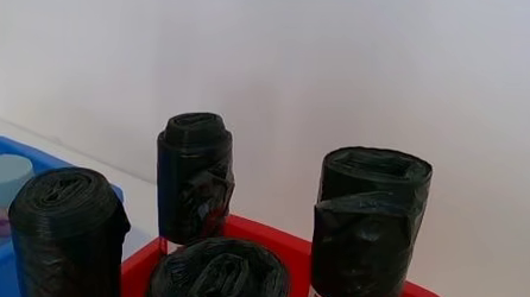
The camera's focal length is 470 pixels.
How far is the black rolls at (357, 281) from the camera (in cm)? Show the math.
True span ≈ 4.2 cm
Endpoints: (310, 273), (402, 289)
Span in the image = √((402 - 310)² + (289 - 273)²) = 93 px
Distance from the camera = focal length × true span / span in the image = 470 × 4.2 / 93 = 21.2 cm
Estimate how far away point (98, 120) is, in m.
0.543
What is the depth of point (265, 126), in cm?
41.2
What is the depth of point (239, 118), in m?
0.425
